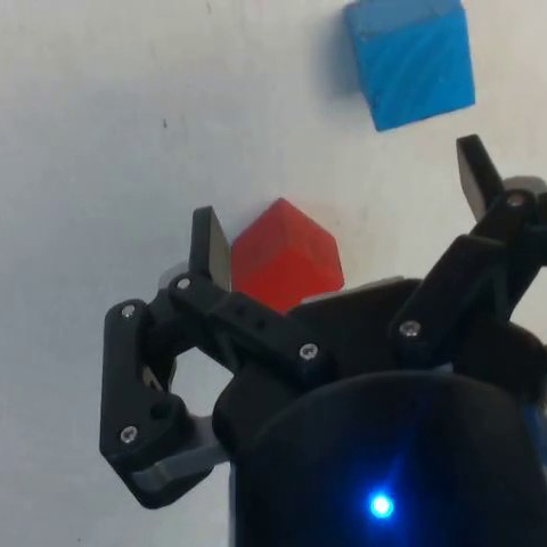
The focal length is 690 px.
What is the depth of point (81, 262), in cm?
45.8
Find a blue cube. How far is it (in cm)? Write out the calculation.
Location: (410, 58)
Edges: (356, 68), (469, 44)
Apparent size = √((469 − 356)² + (68 − 44)²) = 116 px
Actual size ≈ 5.1 cm
Distance = focal length × actual size ÷ apparent size = 690 × 5.1 ÷ 116 = 30.3 cm
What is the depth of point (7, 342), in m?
0.503
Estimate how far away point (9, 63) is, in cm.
37.0
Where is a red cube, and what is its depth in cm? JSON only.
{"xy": [283, 262], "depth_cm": 39.9}
